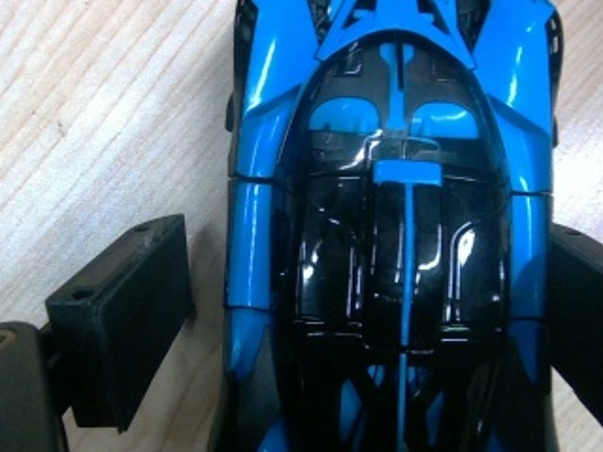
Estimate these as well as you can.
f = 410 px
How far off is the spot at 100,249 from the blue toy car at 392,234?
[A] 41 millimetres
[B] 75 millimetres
B
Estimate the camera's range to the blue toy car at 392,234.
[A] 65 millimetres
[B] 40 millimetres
A
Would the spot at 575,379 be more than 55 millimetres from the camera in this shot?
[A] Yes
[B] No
A
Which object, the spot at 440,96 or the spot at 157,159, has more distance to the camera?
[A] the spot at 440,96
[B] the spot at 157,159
B
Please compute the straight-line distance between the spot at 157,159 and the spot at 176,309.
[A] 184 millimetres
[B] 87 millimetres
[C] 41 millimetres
C
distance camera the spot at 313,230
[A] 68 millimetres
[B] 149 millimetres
A
